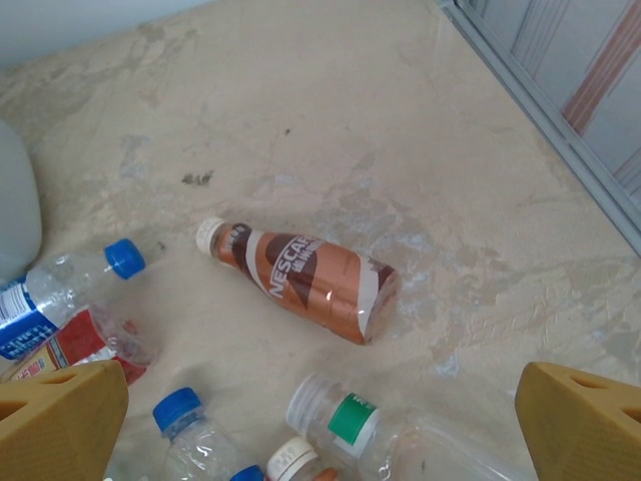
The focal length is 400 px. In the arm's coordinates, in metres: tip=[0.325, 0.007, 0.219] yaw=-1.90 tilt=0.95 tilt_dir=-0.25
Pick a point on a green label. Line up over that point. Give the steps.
Green label: at (355, 410)
Where the gripper would land: (351, 418)
Error right in the picture ≈ 0.002 m
Error up in the picture ≈ 0.005 m
Picture right, in the arm's axes = (cos(yaw), sin(yaw)) = (cos(-1.90), sin(-1.90)) = (-0.323, -0.946)
Picture up, in the arm's axes = (-sin(yaw), cos(yaw)) = (0.946, -0.323)
Move = error right × picture right + error up × picture up = 0.002 × (-0.323, -0.946) + 0.005 × (0.946, -0.323) = (0.004, -0.004) m
Goal = tip + move = (0.325, 0.007) + (0.004, -0.004) = (0.329, 0.003) m
Length of the move = √(0.004² + (-0.004)²) = 0.006 m
Lined up before moving (within 0.02 m)? 0.006 < 0.02, so yes
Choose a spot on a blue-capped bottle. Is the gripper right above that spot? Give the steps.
Blue-capped bottle: at (43, 300)
Where the gripper would land: (351, 418)
Error right in the picture ≈ -0.220 m
Error up in the picture ≈ 0.076 m
Picture right, in the arm's axes = (cos(yaw), sin(yaw)) = (cos(-1.90), sin(-1.90)) = (-0.323, -0.946)
Picture up, in the arm's axes = (-sin(yaw), cos(yaw)) = (0.946, -0.323)
Move = error right × picture right + error up × picture up = -0.220 × (-0.323, -0.946) + 0.076 × (0.946, -0.323) = (0.143, 0.184) m
Goal = tip + move = (0.325, 0.007) + (0.143, 0.184) = (0.468, 0.191) m
Length of the move = √(0.143² + 0.184²) = 0.233 m
Lined up (within 0.02 m)? 0.233 ≥ 0.02, so no
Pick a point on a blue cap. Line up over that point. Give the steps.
Blue cap: at (123, 256)
Where the gripper would land: (351, 418)
Error right in the picture ≈ -0.174 m
Error up in the picture ≈ 0.115 m
Picture right, in the arm's axes = (cos(yaw), sin(yaw)) = (cos(-1.90), sin(-1.90)) = (-0.323, -0.946)
Picture up, in the arm's axes = (-sin(yaw), cos(yaw)) = (0.946, -0.323)
Move = error right × picture right + error up × picture up = -0.174 × (-0.323, -0.946) + 0.115 × (0.946, -0.323) = (0.165, 0.127) m
Goal = tip + move = (0.325, 0.007) + (0.165, 0.127) = (0.490, 0.134) m
Length of the move = √(0.165² + 0.127²) = 0.208 m
Lined up before moving (within 0.02 m)? 0.208 ≥ 0.02, so no
